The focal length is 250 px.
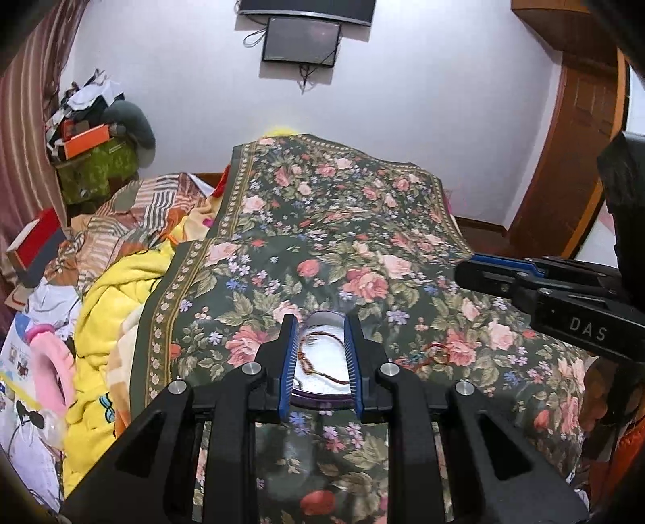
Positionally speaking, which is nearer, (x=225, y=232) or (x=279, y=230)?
(x=225, y=232)

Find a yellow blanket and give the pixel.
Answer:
(109, 298)

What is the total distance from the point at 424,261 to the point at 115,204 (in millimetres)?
1097

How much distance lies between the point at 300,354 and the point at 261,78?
146.6cm

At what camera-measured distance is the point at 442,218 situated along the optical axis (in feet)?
2.574

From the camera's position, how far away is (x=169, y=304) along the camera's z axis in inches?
10.13

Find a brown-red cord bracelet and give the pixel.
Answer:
(319, 358)

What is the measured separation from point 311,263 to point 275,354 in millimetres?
240

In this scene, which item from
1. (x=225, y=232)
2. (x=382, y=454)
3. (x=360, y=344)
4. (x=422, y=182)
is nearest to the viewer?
(x=360, y=344)

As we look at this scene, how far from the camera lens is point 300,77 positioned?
3.710 ft

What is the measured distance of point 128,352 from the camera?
8.51 inches

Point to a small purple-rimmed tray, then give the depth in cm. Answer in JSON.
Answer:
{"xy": [323, 396], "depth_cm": 18.8}

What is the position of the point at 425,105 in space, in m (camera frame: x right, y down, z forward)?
(0.652, -0.996, 1.278)

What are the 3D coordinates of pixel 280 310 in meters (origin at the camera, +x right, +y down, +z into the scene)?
(-0.052, 0.061, 0.288)

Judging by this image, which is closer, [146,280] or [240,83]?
[146,280]

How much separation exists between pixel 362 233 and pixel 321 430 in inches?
14.13

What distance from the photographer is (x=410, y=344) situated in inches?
10.91

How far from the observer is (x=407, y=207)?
0.742 metres

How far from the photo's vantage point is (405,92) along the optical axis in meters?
1.226

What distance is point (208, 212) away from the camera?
1.893ft
